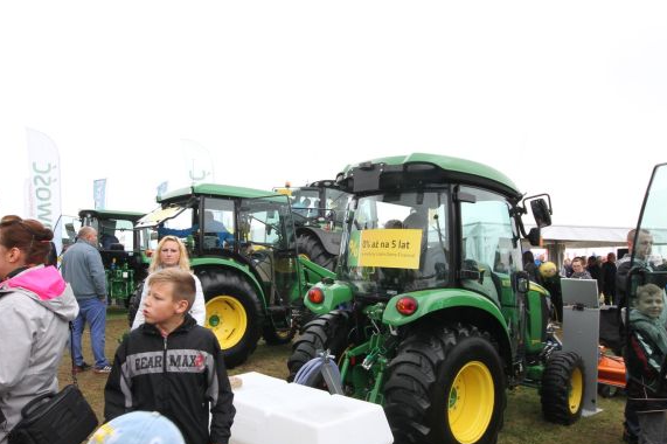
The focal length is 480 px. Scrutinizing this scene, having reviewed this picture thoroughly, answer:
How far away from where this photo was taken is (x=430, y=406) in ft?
9.35

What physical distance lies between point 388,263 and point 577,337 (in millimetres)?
2376

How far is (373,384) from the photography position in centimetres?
367

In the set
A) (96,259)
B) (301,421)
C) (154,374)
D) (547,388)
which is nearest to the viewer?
(154,374)

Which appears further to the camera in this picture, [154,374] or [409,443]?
[409,443]

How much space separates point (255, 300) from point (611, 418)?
405cm

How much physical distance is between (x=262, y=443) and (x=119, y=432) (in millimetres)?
1750

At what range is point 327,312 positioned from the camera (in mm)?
3516

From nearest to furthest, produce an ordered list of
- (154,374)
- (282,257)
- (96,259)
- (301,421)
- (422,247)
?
(154,374)
(301,421)
(422,247)
(96,259)
(282,257)

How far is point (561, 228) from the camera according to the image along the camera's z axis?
59.2 feet

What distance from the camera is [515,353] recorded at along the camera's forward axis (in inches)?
159

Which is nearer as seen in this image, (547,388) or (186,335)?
(186,335)

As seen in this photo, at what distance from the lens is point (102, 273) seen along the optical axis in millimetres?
5427

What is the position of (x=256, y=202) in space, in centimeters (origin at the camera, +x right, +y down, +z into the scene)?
(-115, -27, 710)

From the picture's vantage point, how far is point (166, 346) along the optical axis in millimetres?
1844

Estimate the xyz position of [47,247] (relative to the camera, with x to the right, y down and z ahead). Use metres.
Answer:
(-1.20, 0.11, 1.97)

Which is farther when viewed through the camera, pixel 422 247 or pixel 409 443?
pixel 422 247

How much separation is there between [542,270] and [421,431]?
3.91 metres

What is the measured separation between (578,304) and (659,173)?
89.1 inches

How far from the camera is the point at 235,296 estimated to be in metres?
6.11

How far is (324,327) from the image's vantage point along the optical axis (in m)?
3.63

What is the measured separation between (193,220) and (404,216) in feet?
14.2

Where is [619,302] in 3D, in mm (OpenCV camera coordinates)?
(1783, 506, 3078)
